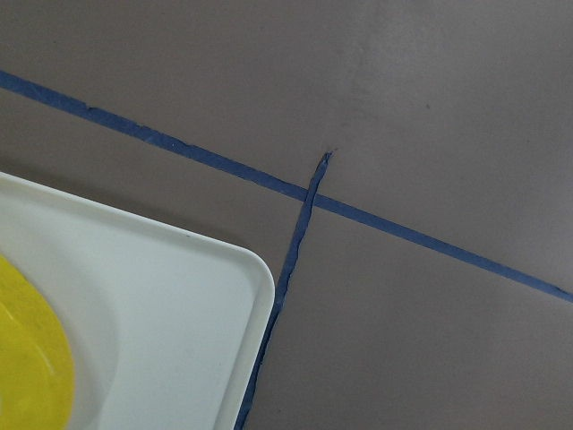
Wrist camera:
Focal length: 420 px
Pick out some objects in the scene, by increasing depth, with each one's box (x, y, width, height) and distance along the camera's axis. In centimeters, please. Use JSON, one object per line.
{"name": "yellow plate", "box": [0, 255, 73, 175], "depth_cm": 24.7}
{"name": "white plastic tray", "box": [0, 173, 274, 257], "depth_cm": 28.6}

